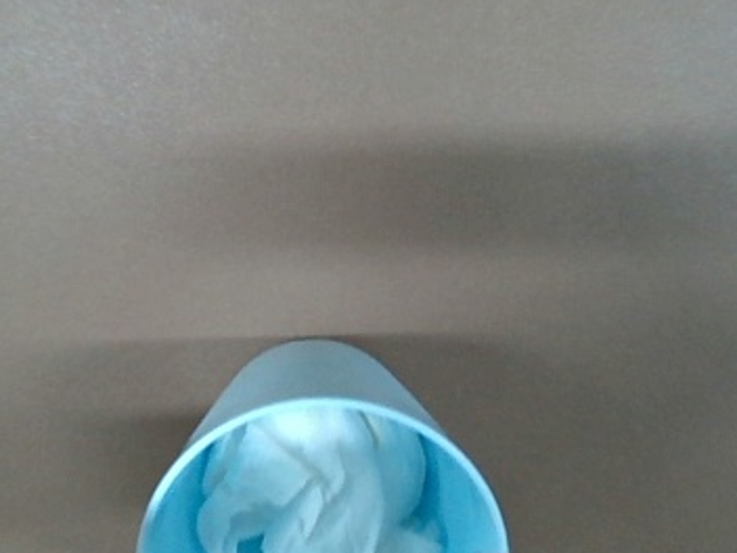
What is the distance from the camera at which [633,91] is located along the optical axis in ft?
0.775

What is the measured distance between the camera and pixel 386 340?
0.798 feet

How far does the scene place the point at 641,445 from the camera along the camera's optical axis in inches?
10.17

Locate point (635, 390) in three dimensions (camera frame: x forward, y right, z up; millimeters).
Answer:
(254, 80, -35)

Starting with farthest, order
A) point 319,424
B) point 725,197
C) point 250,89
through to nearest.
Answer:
1. point 725,197
2. point 250,89
3. point 319,424

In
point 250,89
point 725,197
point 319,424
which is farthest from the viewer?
point 725,197

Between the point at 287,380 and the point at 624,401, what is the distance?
0.394 feet

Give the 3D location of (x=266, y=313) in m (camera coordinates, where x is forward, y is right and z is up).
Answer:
(0.238, -0.030, -0.011)

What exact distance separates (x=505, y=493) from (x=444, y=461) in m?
0.060

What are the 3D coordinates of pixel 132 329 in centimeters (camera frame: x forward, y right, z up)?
(23.5, -7.0, -1.6)

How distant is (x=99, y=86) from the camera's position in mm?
220

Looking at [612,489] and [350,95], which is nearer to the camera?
[350,95]

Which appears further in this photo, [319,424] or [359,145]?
[359,145]

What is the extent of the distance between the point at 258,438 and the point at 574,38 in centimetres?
13.9

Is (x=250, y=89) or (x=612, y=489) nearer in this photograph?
(x=250, y=89)

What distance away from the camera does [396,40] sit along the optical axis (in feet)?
0.744

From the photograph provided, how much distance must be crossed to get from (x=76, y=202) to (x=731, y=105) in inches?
7.40

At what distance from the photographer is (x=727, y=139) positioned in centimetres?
24.2

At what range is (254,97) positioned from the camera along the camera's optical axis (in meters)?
0.226

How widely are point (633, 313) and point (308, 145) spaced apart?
108 mm

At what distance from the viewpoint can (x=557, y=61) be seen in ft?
0.763

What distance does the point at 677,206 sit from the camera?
0.244 metres

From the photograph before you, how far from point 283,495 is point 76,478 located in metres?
0.081
